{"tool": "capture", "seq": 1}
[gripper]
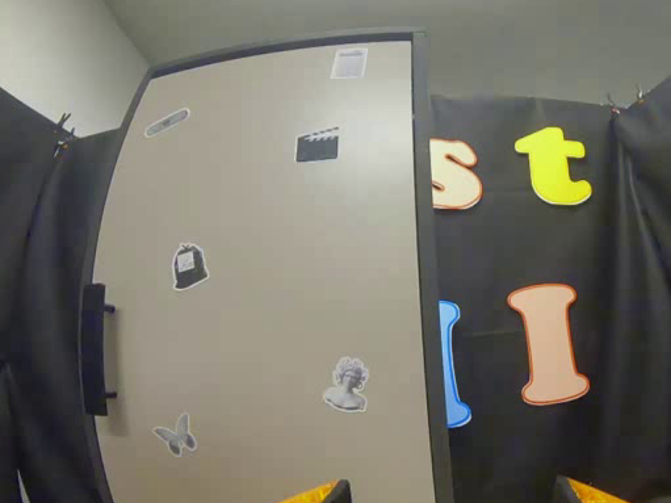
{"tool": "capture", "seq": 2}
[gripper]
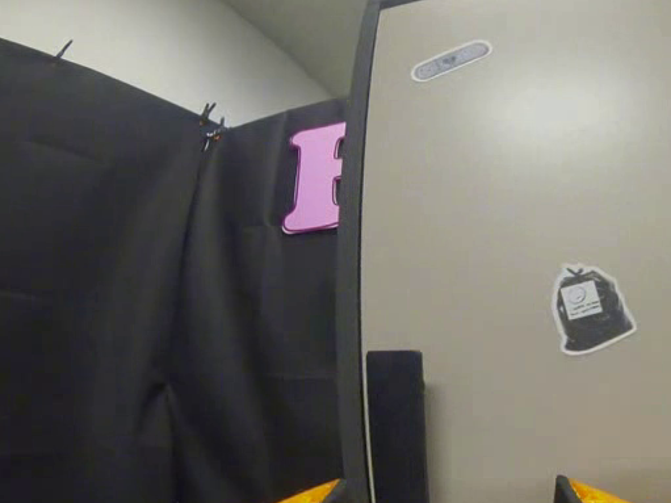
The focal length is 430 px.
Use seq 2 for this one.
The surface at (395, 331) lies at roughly 222 mm from the camera.
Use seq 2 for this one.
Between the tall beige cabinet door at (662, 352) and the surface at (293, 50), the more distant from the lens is the surface at (293, 50).
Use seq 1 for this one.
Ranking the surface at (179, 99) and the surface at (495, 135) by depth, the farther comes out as the surface at (495, 135).
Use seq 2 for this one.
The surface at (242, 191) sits 1018 mm from the camera.
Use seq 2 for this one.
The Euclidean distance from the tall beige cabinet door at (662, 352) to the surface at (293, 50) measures 2821 mm.
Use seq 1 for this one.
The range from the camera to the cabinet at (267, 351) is 359 mm.
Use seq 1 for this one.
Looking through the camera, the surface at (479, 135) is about 1030 mm away.
